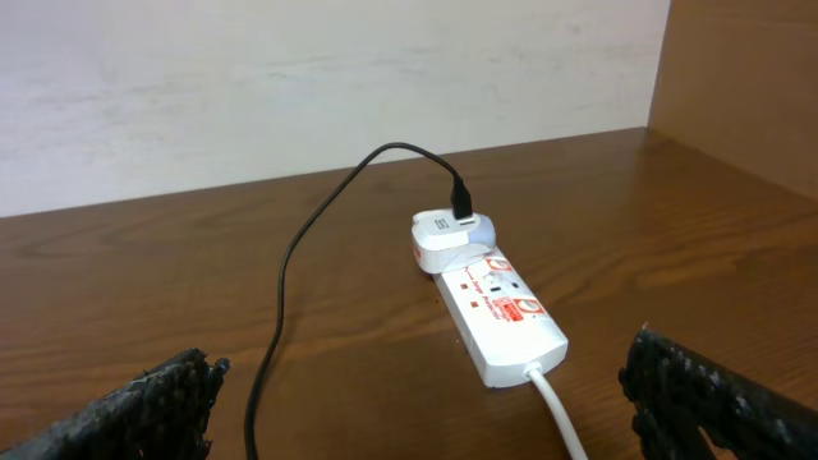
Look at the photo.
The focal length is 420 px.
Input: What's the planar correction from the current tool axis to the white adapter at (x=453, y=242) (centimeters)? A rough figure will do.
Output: right: 4 cm, down: 8 cm
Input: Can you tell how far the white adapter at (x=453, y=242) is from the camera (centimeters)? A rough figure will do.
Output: ~34 cm
